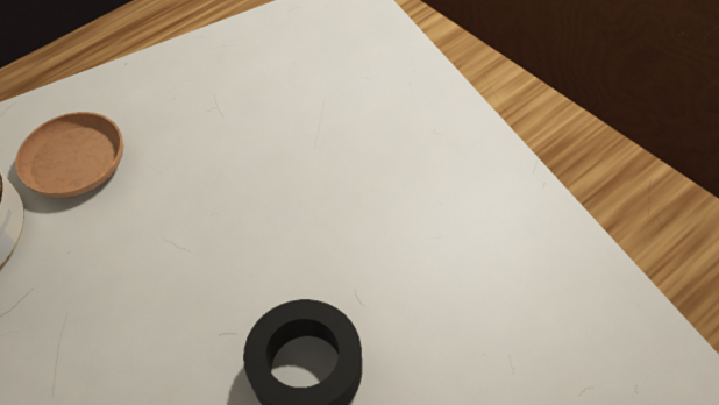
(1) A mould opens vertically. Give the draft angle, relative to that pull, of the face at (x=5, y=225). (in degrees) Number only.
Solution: 0
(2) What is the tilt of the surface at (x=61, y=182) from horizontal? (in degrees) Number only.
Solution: 0
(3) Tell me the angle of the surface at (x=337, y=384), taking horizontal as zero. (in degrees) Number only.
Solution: 0
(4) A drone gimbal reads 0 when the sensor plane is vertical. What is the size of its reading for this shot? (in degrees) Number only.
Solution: 54
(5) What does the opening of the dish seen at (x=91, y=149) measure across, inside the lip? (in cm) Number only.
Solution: 6
